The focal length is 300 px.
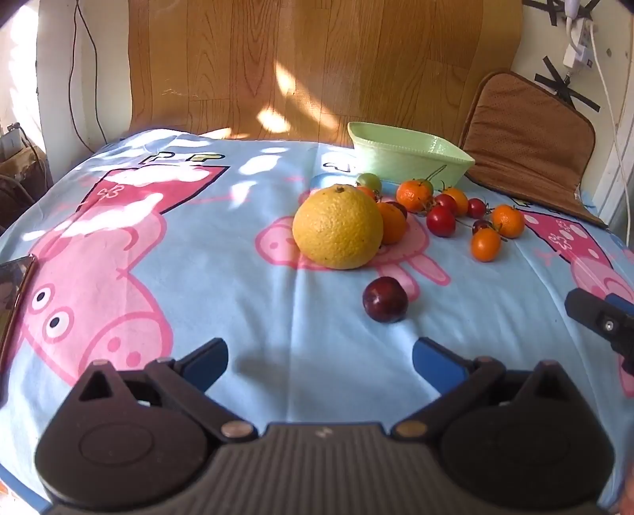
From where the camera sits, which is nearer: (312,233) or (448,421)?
(448,421)

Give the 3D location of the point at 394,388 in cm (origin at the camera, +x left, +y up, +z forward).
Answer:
(-4.0, -6.6, 15.5)

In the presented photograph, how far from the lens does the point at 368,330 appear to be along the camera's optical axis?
0.602ft

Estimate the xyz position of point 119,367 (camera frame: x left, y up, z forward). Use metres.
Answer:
(0.123, -0.058, 0.140)

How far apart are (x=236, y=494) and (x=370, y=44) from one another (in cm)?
57.5

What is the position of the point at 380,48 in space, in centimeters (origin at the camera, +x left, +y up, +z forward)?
(-9.9, 39.4, 40.3)

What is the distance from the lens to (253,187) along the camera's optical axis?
1.040 ft

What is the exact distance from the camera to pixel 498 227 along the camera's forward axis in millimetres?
295

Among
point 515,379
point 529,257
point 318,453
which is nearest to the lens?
point 318,453

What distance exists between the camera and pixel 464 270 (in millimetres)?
241

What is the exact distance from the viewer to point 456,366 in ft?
0.33

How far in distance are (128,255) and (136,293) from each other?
0.05 metres

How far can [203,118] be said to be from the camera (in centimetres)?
50.3

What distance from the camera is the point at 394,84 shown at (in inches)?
18.07

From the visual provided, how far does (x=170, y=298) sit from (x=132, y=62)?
0.59m

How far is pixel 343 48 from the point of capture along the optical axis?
0.41 m

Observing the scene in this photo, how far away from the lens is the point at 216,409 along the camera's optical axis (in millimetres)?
65

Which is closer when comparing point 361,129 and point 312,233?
point 312,233

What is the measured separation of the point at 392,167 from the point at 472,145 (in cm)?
28.9

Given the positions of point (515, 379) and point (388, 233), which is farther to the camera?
point (388, 233)

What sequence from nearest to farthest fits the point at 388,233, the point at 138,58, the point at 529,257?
the point at 388,233, the point at 529,257, the point at 138,58

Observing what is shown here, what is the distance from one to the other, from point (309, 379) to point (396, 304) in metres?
0.07

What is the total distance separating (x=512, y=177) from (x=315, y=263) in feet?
1.71
